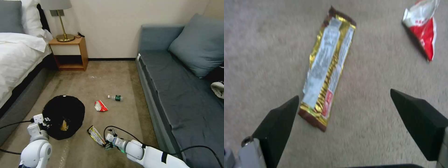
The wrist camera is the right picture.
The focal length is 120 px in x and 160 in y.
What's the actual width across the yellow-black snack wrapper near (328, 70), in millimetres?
62 mm
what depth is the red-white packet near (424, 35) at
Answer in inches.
11.9 in
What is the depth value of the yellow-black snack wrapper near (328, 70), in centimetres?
20.6 cm
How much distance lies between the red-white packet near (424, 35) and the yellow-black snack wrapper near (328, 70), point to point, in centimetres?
27.8 cm
